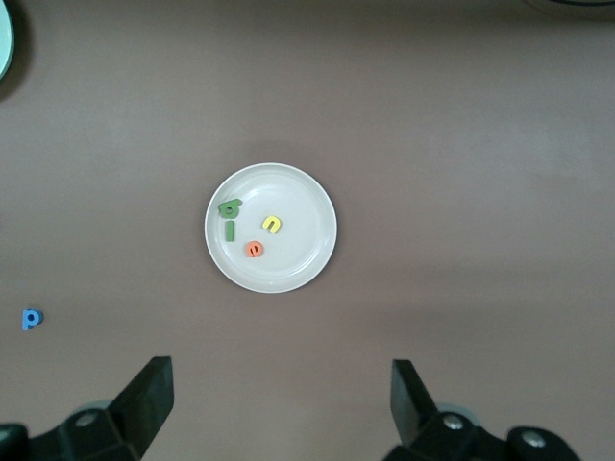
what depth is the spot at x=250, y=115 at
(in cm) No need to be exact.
~56 centimetres
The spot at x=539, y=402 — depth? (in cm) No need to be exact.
~63 centimetres
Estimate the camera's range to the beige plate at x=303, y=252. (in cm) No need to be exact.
~59 centimetres
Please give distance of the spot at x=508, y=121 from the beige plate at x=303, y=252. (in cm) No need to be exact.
~38 centimetres
